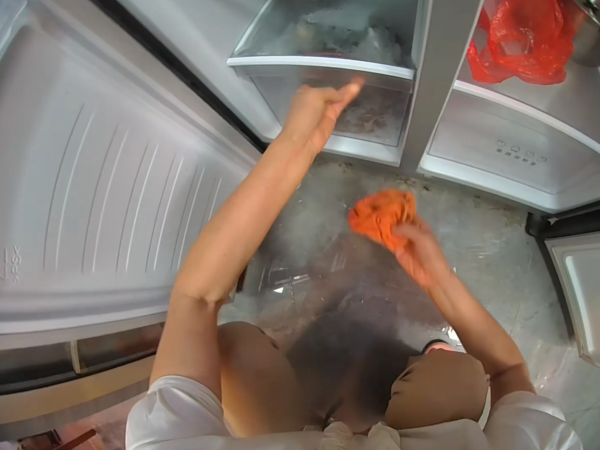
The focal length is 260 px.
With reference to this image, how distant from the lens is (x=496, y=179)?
0.466 meters

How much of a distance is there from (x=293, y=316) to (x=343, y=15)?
672 millimetres

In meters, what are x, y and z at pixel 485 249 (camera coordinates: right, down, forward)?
(0.455, 0.064, 0.523)

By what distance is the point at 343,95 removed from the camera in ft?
1.133

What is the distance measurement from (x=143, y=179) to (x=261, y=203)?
17.7 centimetres

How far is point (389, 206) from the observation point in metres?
0.378

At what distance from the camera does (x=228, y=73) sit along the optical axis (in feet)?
1.294

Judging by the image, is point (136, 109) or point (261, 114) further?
point (261, 114)

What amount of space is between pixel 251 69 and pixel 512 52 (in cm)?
42.3

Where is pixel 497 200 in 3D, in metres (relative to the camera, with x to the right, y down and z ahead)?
(0.510, -0.062, 0.533)

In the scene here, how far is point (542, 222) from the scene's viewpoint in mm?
455

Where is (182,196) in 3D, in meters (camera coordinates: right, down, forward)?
(-0.197, -0.046, 0.400)

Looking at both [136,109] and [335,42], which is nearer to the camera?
[136,109]

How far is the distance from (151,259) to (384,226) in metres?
0.368

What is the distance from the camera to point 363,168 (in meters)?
0.646

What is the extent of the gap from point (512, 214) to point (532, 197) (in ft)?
0.319

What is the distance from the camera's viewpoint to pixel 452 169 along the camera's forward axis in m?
0.490

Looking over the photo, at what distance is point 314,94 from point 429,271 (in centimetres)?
30.0

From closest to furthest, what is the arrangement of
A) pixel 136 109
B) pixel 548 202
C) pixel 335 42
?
pixel 136 109 → pixel 335 42 → pixel 548 202

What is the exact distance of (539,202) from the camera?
41.9 cm

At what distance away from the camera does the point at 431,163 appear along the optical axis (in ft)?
1.635

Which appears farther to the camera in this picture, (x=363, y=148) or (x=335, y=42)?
(x=363, y=148)

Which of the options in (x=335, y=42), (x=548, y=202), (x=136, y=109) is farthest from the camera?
(x=548, y=202)
